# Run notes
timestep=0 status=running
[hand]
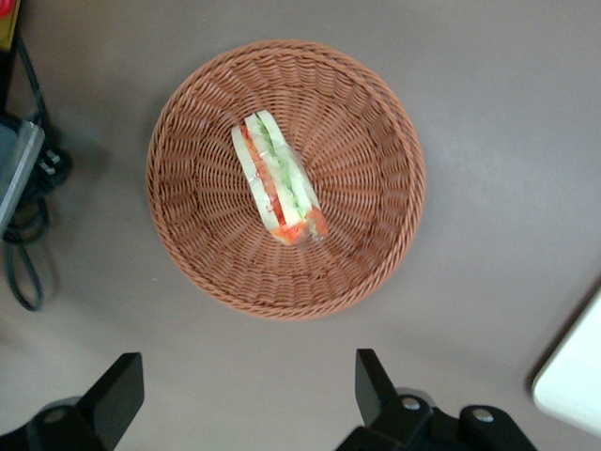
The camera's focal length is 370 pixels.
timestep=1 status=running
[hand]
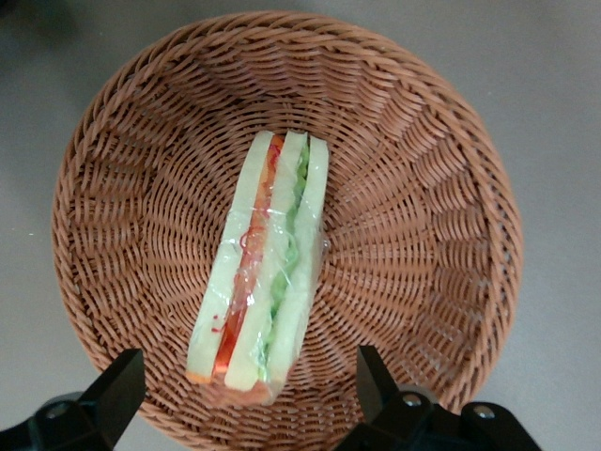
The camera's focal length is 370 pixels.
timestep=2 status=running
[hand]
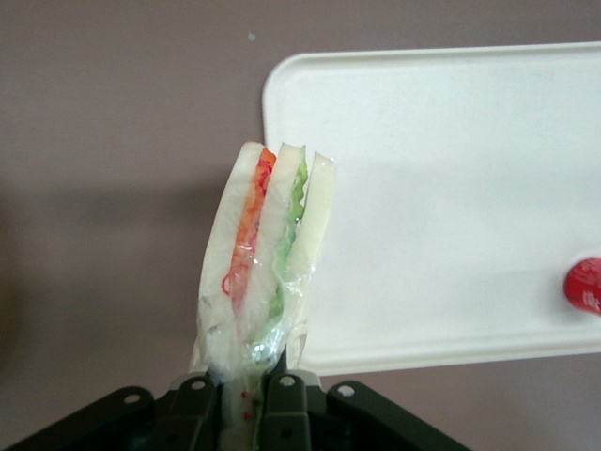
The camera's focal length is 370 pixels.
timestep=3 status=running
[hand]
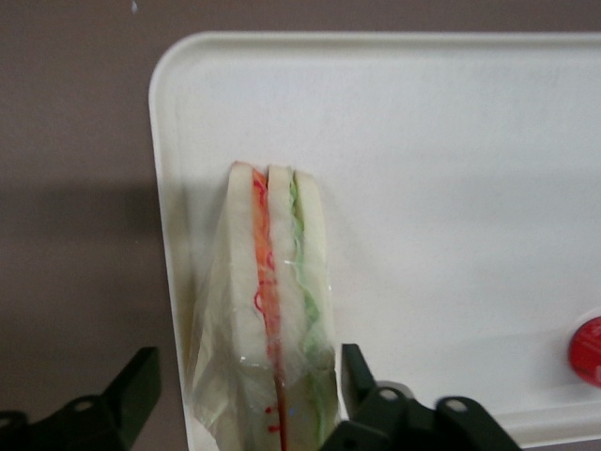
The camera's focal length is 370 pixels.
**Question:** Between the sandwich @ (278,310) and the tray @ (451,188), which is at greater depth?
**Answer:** It's the tray.

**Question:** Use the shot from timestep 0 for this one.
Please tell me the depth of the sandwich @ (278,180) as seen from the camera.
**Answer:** 33.3cm, roughly.

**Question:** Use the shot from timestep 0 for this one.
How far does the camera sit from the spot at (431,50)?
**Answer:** Maybe 38.6cm.

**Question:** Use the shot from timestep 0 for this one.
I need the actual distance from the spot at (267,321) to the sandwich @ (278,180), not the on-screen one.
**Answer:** Close to 22.6cm.

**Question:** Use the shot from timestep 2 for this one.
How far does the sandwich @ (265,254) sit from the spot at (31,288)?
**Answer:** Around 27.0cm.

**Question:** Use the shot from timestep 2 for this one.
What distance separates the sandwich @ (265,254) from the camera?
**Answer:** Looks like 15.2cm.

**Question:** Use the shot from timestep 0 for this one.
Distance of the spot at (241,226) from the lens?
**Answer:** Depth: 43.9cm.

